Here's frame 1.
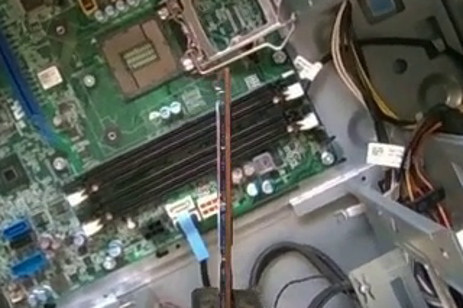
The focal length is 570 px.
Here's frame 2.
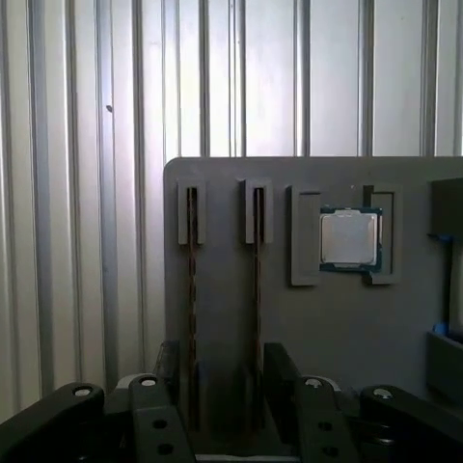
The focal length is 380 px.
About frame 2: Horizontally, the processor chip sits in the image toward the right.
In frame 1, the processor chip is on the left.
